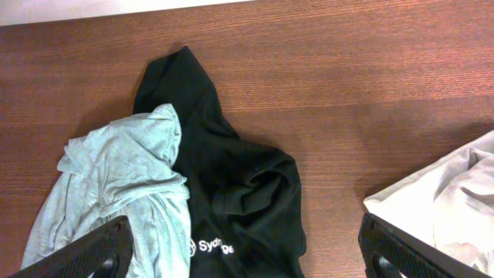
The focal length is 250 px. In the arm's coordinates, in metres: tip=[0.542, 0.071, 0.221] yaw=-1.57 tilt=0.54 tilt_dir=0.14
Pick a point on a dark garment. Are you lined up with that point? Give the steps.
Dark garment: at (241, 173)
Where the gripper would land: (260, 183)
Offset right in the image ≈ -0.023 m
Offset up in the image ≈ 0.010 m
Image right, in the arm's axes = (cos(yaw), sin(yaw)) = (cos(-1.57), sin(-1.57)) = (0.001, -1.000)
Image up, in the arm's axes = (-sin(yaw), cos(yaw)) = (1.000, 0.001)
Move = offset right × image right + offset up × image up = -0.023 × (0.001, -1.000) + 0.010 × (1.000, 0.001) = (0.010, 0.023) m
Goal = tip + move = (0.542, 0.071) + (0.010, 0.023) = (0.552, 0.094) m
Length of the move = √(0.010² + 0.023²) = 0.025 m
Lined up (within 0.02 m)? 0.025 ≥ 0.02, so no
